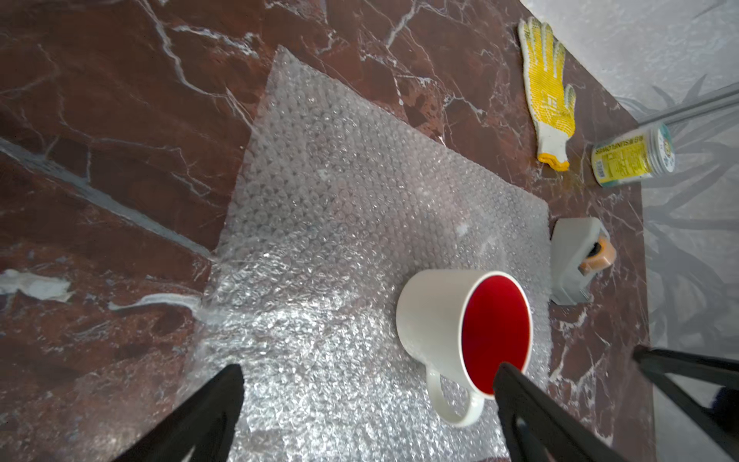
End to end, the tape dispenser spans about 0.112 m.
